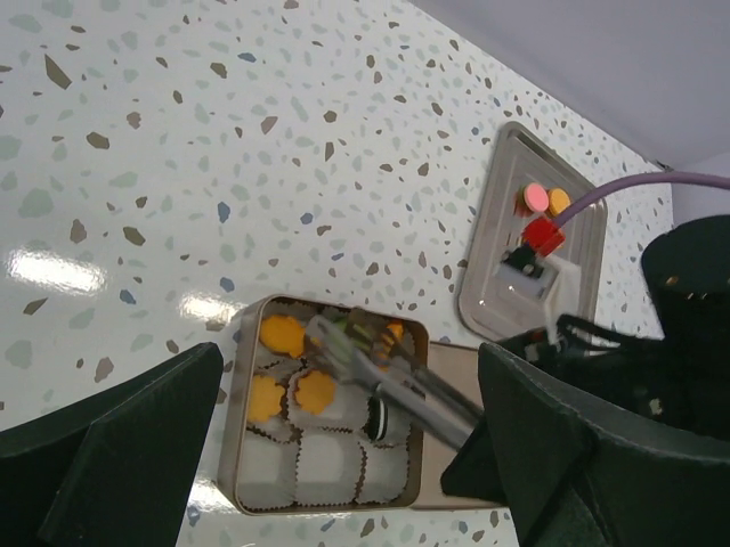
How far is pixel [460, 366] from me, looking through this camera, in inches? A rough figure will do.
About 22 inches
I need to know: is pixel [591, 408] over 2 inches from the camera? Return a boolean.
True
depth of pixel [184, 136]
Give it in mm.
About 436 millimetres
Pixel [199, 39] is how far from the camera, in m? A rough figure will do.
About 0.46 metres
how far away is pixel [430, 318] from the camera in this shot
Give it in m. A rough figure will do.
About 0.54 metres
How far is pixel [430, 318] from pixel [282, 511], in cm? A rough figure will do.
About 27 centimetres
